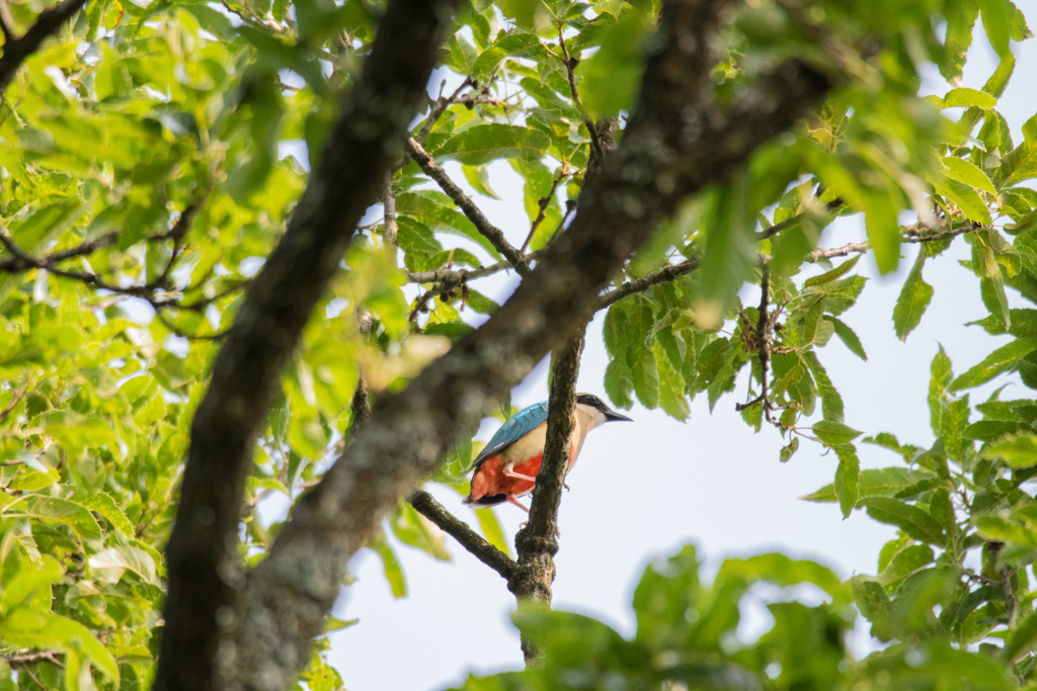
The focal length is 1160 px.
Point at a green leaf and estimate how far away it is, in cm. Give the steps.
Location: (725, 251)
Edges: (711, 328), (737, 176)
Size in pixels = sqrt((737 - 711)**2 + (328 - 176)**2) = 154 px
Actual size ~ 9.3 cm
Distance from the camera = focal length * actual size / size in pixels = 1160 * 9.3 / 154 = 70.1 cm
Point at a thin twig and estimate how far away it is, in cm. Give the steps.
Location: (468, 207)
Edges: (406, 140), (528, 273)
Size in pixels = sqrt((528 - 406)**2 + (273 - 140)**2) = 180 px
Actual size ~ 17.3 cm
Distance from the camera = focal length * actual size / size in pixels = 1160 * 17.3 / 180 = 111.5 cm
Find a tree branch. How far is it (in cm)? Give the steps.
Location: (549, 488)
Edges: (527, 662), (583, 327)
Size in pixels = sqrt((583 - 527)**2 + (662 - 327)**2) = 340 px
Actual size ~ 32.9 cm
Distance from the camera = focal length * actual size / size in pixels = 1160 * 32.9 / 340 = 112.2 cm
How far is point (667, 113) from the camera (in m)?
0.705
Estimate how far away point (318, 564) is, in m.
0.702
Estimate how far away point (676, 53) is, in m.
0.705
